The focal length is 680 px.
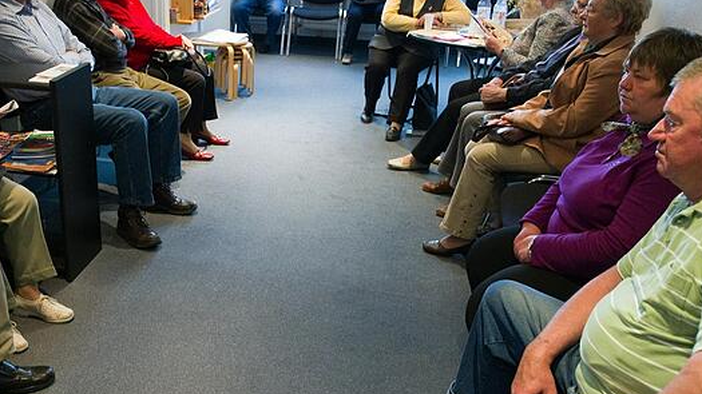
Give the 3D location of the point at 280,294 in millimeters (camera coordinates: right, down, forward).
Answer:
(-274, 376, 2620)

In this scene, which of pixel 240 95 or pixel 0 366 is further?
pixel 240 95

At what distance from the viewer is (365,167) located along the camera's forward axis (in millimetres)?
4035

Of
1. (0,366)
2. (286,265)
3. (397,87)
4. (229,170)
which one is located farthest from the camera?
(397,87)

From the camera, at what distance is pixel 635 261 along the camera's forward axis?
150cm

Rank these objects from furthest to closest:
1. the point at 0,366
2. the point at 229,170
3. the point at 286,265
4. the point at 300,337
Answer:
the point at 229,170
the point at 286,265
the point at 300,337
the point at 0,366

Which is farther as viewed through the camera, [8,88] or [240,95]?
[240,95]

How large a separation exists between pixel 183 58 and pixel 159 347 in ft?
6.92

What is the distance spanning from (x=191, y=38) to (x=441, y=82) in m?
2.23

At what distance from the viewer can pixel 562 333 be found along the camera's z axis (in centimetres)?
154

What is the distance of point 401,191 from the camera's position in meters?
3.72

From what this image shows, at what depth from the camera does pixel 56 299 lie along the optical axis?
2.43m

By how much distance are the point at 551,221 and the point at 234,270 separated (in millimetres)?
1254

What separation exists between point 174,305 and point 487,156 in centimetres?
137

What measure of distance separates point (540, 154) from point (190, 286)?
148cm

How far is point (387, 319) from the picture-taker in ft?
8.28

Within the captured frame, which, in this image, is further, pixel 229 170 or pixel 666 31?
pixel 229 170

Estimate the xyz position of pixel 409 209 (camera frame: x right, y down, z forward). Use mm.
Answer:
(294, 61, 3508)

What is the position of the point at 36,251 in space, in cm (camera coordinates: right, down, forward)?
(-107, 19, 224)

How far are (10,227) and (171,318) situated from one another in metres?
0.63

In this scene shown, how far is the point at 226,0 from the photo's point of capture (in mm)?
6532

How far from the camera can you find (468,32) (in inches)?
171

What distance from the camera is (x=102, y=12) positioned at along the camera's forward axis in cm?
330
